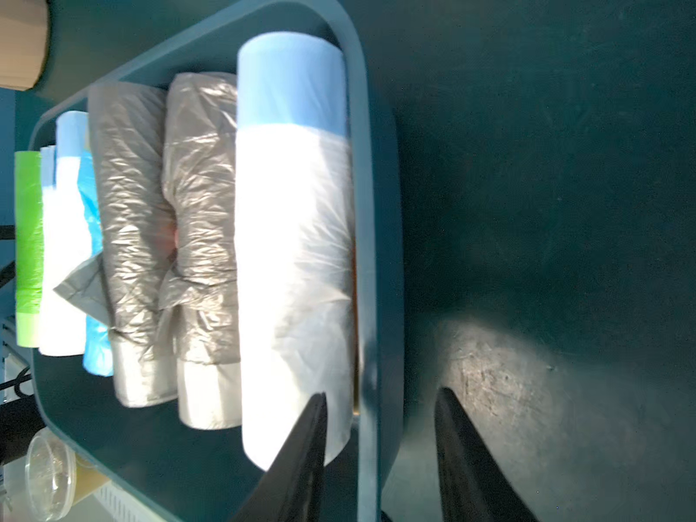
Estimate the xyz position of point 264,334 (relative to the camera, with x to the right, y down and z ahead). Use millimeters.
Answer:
(-30, 25, 110)

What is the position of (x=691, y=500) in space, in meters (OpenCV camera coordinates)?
(0.145, 0.095, 0.118)

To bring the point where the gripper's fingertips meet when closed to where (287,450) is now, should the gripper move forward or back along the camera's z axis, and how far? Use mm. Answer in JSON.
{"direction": "back", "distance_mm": 23}

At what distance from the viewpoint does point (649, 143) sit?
116 millimetres

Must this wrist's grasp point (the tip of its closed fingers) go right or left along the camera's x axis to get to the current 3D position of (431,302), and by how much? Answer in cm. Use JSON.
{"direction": "right", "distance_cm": 3.7}

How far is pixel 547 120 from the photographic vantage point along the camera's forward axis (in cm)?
13.4

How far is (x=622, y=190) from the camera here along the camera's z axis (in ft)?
0.400

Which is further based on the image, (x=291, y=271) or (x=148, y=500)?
(x=148, y=500)

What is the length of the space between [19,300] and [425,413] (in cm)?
31.7

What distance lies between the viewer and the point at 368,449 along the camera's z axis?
4.21 inches

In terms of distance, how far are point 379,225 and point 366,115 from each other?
3.7 cm

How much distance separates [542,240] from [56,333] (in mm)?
324

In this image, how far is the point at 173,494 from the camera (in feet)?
0.604

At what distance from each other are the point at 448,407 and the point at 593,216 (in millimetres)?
112

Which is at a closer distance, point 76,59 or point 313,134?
point 313,134

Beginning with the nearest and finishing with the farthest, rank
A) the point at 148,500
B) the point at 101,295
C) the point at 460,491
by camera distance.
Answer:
the point at 460,491
the point at 101,295
the point at 148,500

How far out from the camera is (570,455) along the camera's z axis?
138mm

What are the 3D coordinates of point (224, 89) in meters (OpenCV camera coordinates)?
(-0.054, -0.071, 0.130)

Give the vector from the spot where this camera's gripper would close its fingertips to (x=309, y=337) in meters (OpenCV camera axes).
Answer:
(-0.025, -0.022, 0.013)

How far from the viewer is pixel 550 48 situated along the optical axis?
0.132m

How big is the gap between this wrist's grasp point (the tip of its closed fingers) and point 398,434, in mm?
50

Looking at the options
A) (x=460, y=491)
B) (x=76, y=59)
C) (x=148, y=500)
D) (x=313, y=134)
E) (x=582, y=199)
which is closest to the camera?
(x=460, y=491)

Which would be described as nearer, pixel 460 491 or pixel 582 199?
pixel 460 491

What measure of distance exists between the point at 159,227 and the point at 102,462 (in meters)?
0.176

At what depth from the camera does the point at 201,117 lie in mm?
132

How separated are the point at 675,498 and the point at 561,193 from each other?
132 mm

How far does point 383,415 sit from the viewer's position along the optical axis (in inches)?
4.39
